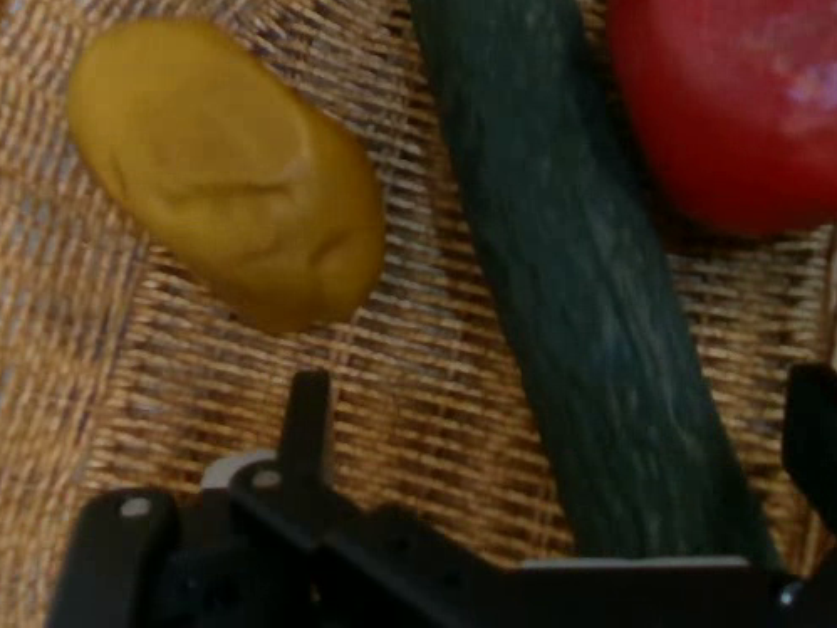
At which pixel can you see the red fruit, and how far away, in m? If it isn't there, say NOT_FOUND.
777,51, 0.200 meters
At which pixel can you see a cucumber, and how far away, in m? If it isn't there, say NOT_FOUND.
564,259, 0.219 meters
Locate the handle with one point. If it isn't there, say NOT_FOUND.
NOT_FOUND
